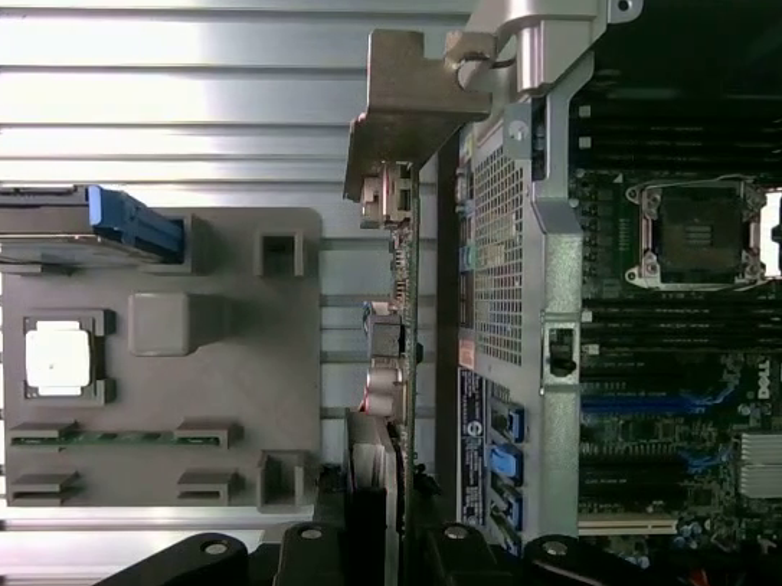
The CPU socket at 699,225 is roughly 8 cm across.
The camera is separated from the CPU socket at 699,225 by 38 cm.
